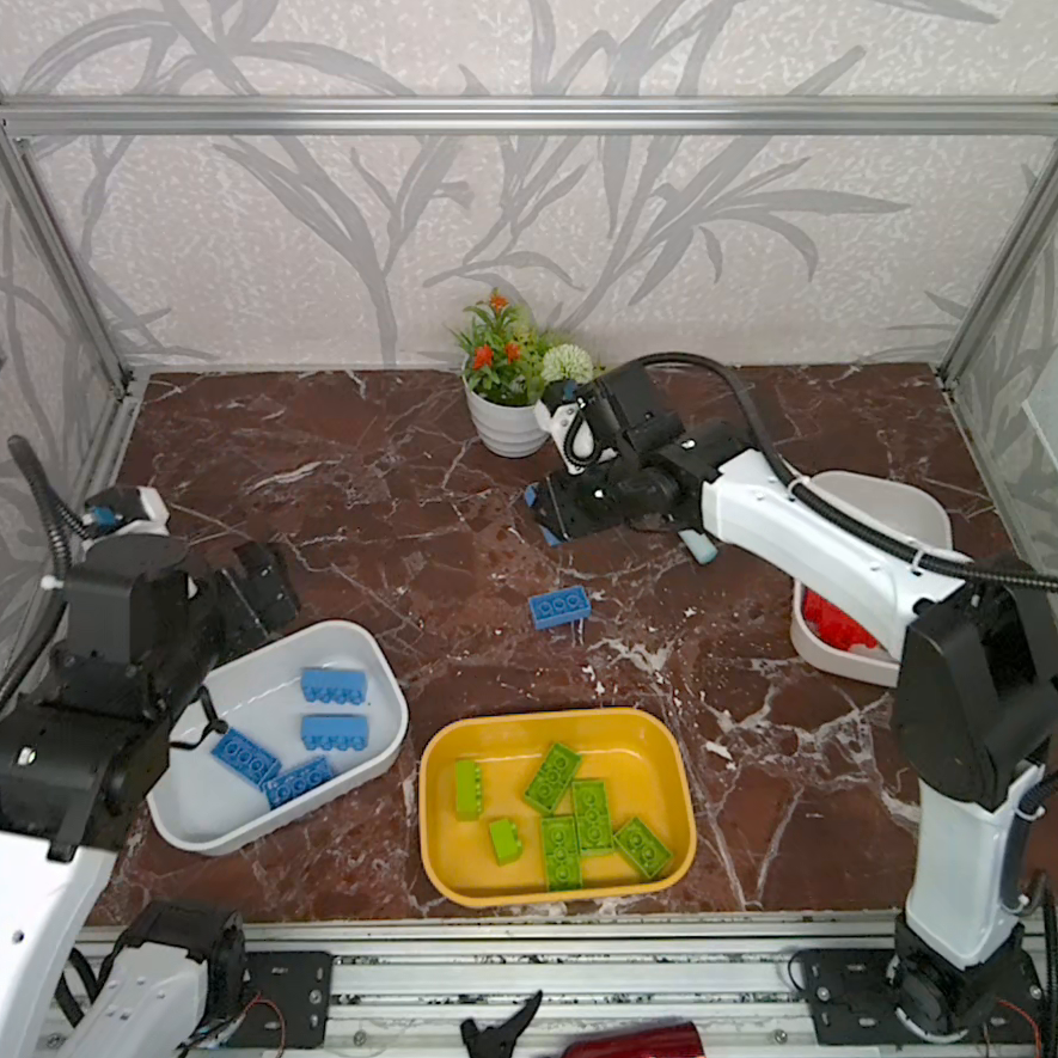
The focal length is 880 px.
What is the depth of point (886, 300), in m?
1.192
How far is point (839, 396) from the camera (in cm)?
120.7
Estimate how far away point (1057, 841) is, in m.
0.827
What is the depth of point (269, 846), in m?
0.832
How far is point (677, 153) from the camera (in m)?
1.023
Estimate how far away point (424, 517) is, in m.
1.084
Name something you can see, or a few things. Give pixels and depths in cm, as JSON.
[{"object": "green lego row", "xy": [506, 844], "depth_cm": 80.6}, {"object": "blue lego", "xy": [322, 684], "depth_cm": 90.7}, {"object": "blue lego", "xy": [323, 728], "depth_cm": 91.6}, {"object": "blue lego", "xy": [279, 782], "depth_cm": 85.7}, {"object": "green lego", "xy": [549, 786], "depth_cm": 84.5}, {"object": "green lego pair", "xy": [588, 829], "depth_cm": 82.1}]
